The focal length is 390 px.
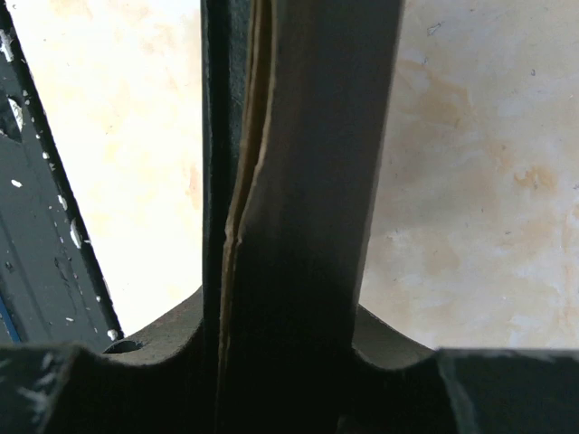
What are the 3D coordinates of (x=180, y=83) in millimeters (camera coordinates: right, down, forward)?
(-48, -58, 170)

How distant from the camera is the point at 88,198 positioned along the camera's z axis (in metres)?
0.194

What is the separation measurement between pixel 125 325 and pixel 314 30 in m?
0.201

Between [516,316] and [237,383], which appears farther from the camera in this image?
[516,316]

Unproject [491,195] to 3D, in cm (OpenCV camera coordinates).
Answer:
(8.3, -0.9, 16.1)

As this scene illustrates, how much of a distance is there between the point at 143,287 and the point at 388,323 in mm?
125

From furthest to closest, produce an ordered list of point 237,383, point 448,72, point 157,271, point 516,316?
point 157,271
point 516,316
point 448,72
point 237,383

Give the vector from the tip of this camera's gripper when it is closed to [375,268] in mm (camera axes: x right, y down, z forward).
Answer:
(46, 2, 29)

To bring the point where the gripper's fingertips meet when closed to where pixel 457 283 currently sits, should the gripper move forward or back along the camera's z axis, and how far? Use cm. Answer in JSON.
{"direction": "forward", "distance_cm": 2.5}

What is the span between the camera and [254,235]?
0.060 metres

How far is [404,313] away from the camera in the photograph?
18.1 centimetres

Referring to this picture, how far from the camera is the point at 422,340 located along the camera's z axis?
18.3 cm

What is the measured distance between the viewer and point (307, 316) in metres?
0.066

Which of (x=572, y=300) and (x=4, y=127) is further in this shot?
(x=4, y=127)

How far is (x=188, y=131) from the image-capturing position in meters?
0.175

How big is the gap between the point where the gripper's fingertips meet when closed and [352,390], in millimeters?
79

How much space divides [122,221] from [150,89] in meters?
0.066

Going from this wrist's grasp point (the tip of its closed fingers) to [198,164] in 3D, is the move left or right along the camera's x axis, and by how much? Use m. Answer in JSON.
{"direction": "left", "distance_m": 0.035}

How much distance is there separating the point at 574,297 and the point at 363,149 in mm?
159

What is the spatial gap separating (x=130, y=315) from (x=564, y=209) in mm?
210

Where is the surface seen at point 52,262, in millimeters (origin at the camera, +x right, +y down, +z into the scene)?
(-128, 25, 206)

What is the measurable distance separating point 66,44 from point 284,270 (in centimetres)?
17.3

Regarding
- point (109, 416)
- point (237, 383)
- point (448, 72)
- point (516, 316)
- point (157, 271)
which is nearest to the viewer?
point (109, 416)

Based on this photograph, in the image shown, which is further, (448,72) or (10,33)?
(10,33)

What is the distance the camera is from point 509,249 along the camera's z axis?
166mm

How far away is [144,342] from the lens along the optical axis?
0.077m

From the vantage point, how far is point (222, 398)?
0.234ft
